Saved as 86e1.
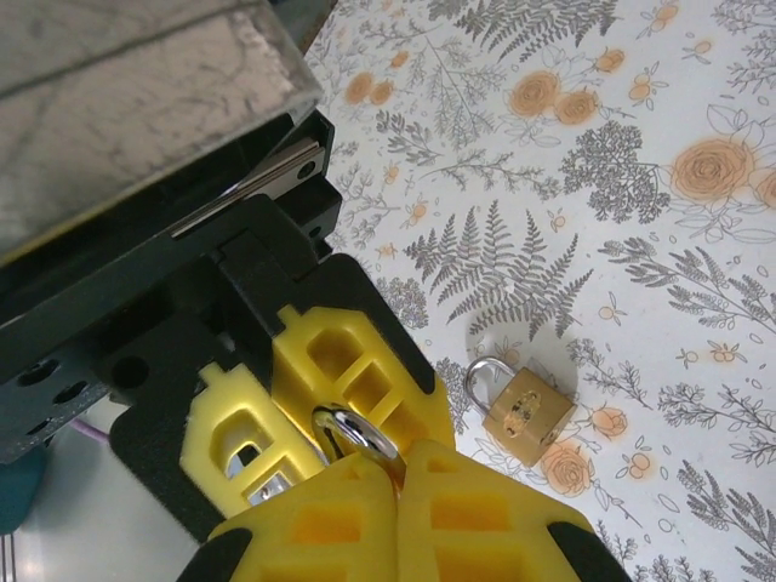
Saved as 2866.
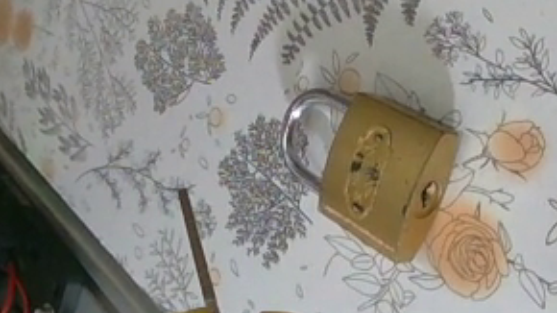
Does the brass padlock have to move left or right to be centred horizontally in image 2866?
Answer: left
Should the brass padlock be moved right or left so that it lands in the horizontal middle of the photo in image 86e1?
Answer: left
